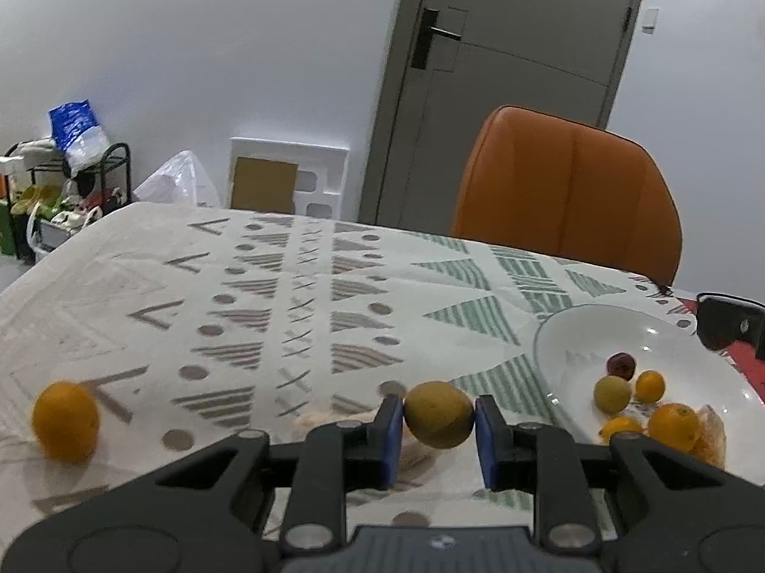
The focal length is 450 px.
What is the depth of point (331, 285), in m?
0.369
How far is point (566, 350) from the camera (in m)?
0.325
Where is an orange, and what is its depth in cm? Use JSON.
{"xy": [65, 421], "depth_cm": 15.3}
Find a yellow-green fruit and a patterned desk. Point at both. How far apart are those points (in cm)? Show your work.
Yellow-green fruit: at (439, 414), depth: about 13.8 cm
Patterned desk: at (204, 282), depth: about 33.1 cm
Offset across the image: about 20.0 cm
Depth offset = 33.1 - 13.8 = 19.3 cm
Total distance = sqrt(offset across the image^2 + depth offset^2) = sqrt(20.0^2 + 19.3^2) = 27.8 cm
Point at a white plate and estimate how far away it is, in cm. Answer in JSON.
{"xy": [572, 331], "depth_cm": 33.8}
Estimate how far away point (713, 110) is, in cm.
104.1
